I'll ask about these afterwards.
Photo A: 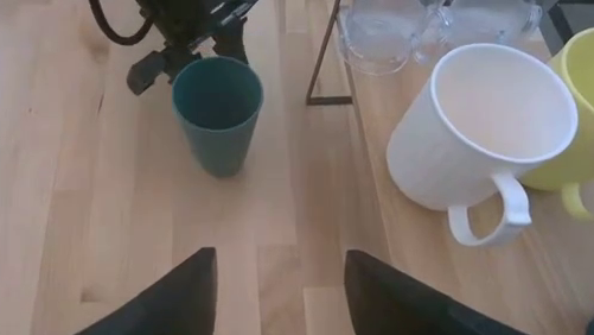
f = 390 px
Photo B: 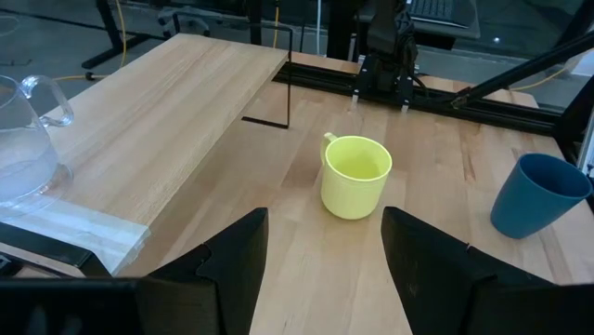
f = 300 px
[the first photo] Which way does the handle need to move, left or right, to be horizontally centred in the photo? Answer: Left
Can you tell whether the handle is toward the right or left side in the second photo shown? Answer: Left
